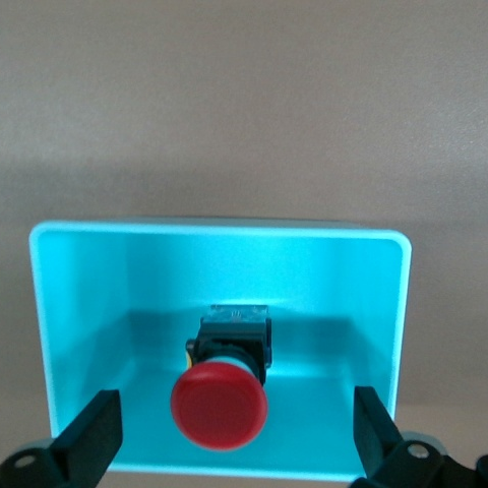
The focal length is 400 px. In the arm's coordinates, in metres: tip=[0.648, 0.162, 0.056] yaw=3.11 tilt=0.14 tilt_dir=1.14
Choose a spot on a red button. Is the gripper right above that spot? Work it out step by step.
Red button: at (220, 405)
Spot straight below the gripper: (239, 397)
Error right in the image ~ -0.006 m
Error up in the image ~ 0.005 m, ignoring height (the point only appears below the landing spot because of the viewpoint)
Image right, in the arm's axes = (cos(yaw), sin(yaw)) = (cos(3.11), sin(3.11)) = (-1.000, 0.032)
Image up, in the arm's axes = (-sin(yaw), cos(yaw)) = (-0.032, -1.000)
Move = error right * image right + error up * image up = -0.006 * (-1.000, 0.032) + 0.005 * (-0.032, -1.000) = (0.006, -0.005) m
New position = tip + move = (0.648, 0.162) + (0.006, -0.005) = (0.654, 0.157) m
Length of the move = sqrt(0.006**2 + (-0.005)**2) = 0.008 m
Lined up (within 0.02 m)? 0.008 < 0.02, so yes
